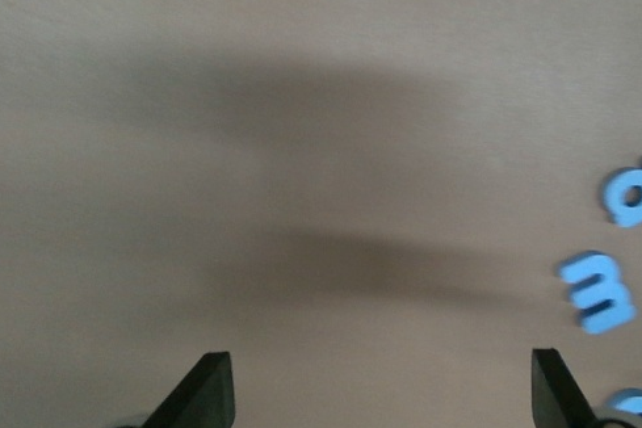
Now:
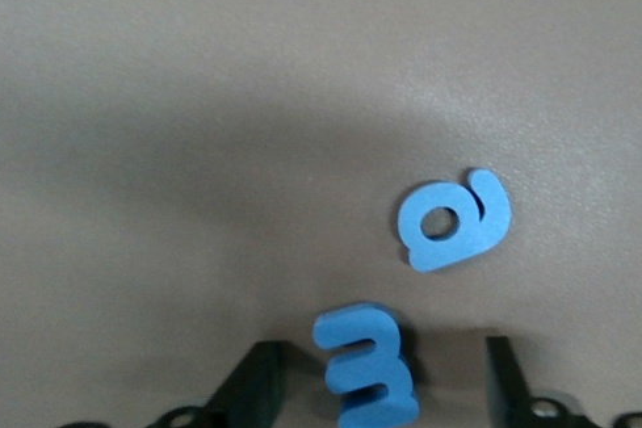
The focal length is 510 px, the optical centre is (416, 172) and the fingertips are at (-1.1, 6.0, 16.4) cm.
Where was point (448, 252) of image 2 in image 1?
out of view
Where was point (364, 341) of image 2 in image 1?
[595, 275]
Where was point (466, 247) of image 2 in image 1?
out of view
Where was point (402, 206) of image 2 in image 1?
[606, 187]
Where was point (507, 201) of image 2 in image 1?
out of view
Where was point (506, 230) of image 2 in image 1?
out of view
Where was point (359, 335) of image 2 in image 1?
[590, 272]
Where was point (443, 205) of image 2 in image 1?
[635, 184]
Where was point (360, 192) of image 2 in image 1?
[570, 177]
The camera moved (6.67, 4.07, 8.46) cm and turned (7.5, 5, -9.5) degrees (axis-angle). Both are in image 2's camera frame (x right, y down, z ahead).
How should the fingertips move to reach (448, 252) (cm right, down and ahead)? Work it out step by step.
Same point in image 1: out of view, so can't triangulate
Depth ≈ 14.7 cm
Right of the camera = (x − centre x) × depth ÷ focal length = (448 − 416) × 14.7 ÷ 510 = 0.9 cm
Down from the camera = (y − centre y) × depth ÷ focal length = (252 − 172) × 14.7 ÷ 510 = 2.3 cm
From the fingertips = (right, down, depth) − fingertips = (0.9, 2.3, 14.7) − (-1.1, 6.0, 16.4) = (2.0, -3.7, -1.7) cm
Between the fingers? no
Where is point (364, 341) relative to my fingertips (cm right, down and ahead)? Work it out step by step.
Same point in image 1: (595, 275)
Lens distortion: small
With the camera's turn undone = (595, 275) rotated by (-7.5, -5, 9.5) degrees = (527, 368)
Parallax in x = 527 − 364 = 163 px
Pixels from centre = 527 − 416 = 111 px
Depth = (focal length × move right − pixels from centre × move ahead) ÷ parallax = (510 × 6.67 − 111 × 8.46) ÷ 163 = (3401.7 − 939.06) ÷ 163 = 2462.64 ÷ 163 = 15.1 cm
Right of the camera = (x − centre x) × depth ÷ focal length = (364 − 416) × 15.1 ÷ 510 = -1.5 cm
Down from the camera = (y − centre y) × depth ÷ focal length = (341 − 172) × 15.1 ÷ 510 = 5.0 cm
From the fingertips = (right, down, depth) − fingertips = (-1.5, 5.0, 15.1) − (-1.1, 6.0, 16.4) = (-0.4, -1.0, -1.3) cm
Between the fingers? maybe
